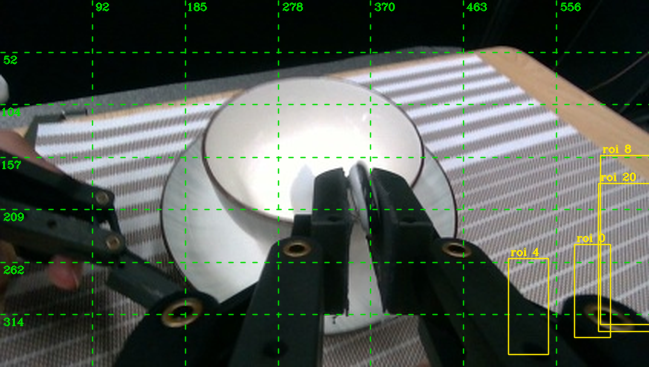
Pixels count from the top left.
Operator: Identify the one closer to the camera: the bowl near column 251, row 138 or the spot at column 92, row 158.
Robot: I'd say the bowl near column 251, row 138.
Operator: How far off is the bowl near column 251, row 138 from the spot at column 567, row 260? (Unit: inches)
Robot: My estimate is 8.7 in.
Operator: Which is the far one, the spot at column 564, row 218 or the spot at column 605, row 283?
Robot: The spot at column 564, row 218, I'd say.
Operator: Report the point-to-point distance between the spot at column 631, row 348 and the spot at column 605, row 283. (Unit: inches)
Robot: Roughly 8.4 in.
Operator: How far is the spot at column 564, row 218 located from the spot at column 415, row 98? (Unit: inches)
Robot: That's roughly 6.5 in.
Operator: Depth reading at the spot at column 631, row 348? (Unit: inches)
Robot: I'd estimate 1.9 in.
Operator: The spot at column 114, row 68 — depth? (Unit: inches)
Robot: It's 41.5 in away.
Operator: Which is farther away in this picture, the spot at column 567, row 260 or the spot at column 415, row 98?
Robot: Looks like the spot at column 415, row 98.
